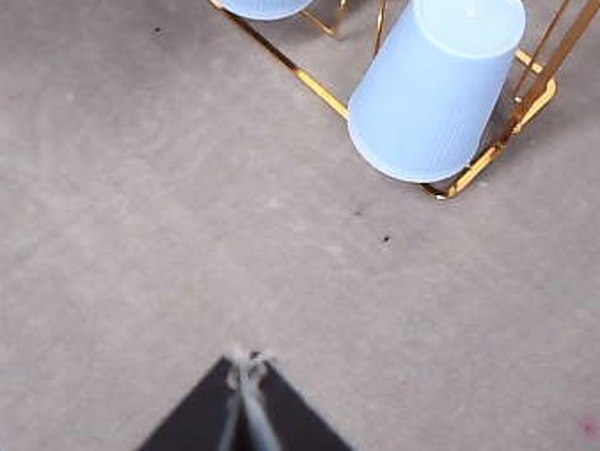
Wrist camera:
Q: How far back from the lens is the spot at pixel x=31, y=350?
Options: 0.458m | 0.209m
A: 0.458m
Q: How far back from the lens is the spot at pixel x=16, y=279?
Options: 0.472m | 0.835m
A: 0.472m
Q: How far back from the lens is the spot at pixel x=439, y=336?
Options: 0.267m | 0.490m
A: 0.490m
